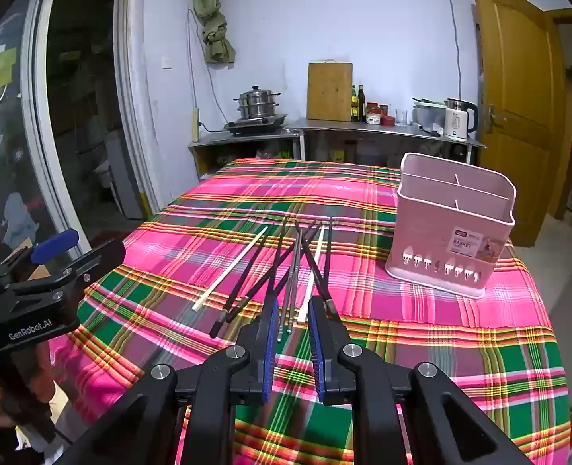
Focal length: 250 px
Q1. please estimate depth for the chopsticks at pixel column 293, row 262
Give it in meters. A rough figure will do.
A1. Roughly 0.32 metres

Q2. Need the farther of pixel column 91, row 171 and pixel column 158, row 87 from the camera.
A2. Pixel column 91, row 171

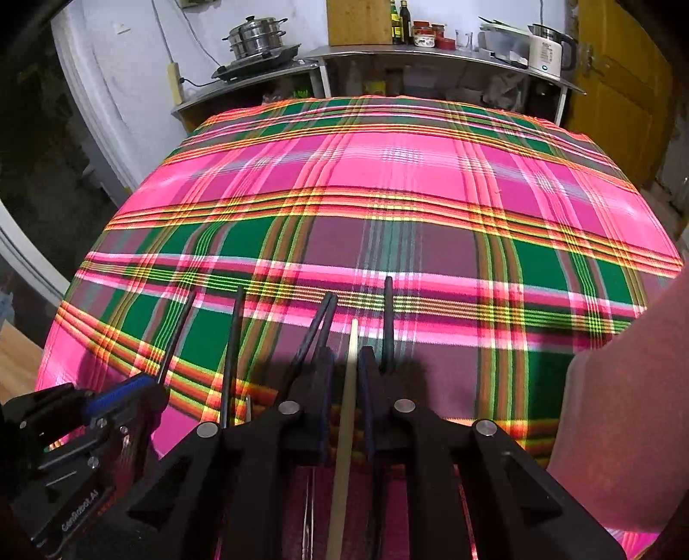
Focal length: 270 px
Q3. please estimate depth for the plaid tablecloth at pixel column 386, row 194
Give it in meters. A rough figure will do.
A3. Roughly 0.18 metres

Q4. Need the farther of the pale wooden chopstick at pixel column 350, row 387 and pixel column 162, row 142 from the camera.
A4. Pixel column 162, row 142

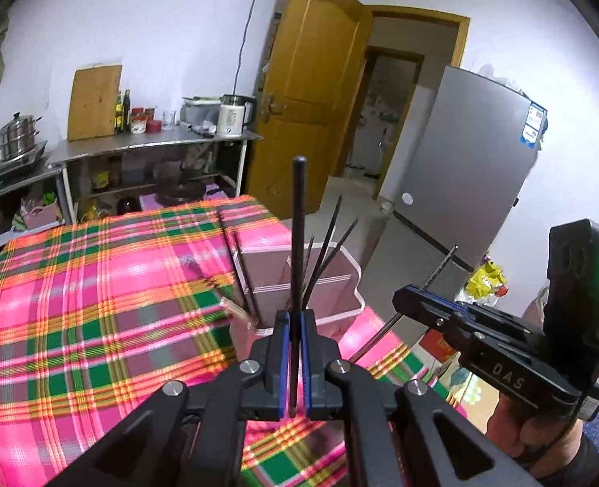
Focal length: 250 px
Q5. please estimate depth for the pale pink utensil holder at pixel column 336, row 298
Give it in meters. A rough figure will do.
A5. Roughly 0.33 metres

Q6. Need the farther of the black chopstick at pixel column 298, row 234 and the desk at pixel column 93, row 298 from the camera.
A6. The desk

